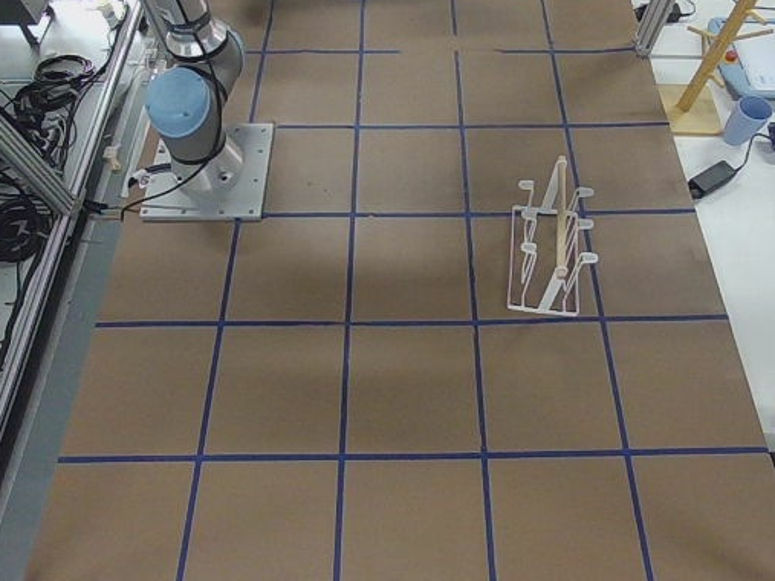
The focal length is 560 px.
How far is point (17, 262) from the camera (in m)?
1.859
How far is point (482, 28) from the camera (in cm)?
145.7
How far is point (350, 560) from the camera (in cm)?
87.0
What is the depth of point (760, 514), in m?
0.894
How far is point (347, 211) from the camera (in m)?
1.184
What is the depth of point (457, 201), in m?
1.192
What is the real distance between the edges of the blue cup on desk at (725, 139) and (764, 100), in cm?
12.1
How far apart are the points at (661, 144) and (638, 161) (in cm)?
7.5
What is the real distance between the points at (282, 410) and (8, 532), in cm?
123.4
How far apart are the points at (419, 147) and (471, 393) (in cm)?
56.0
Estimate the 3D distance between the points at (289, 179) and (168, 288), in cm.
33.4
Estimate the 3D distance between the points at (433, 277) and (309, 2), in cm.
87.5
